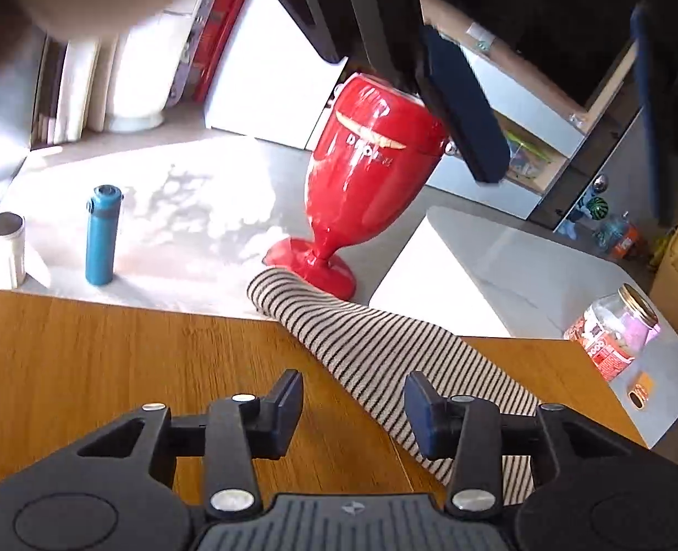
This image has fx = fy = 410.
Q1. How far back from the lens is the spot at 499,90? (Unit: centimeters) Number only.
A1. 190.6

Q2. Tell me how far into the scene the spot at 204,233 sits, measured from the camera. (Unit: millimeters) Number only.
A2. 1056

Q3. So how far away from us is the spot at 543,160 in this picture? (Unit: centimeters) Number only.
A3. 240.8

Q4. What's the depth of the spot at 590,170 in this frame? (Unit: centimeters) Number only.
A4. 250.9

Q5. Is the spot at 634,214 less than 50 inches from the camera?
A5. no

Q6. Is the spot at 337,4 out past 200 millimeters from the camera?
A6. no

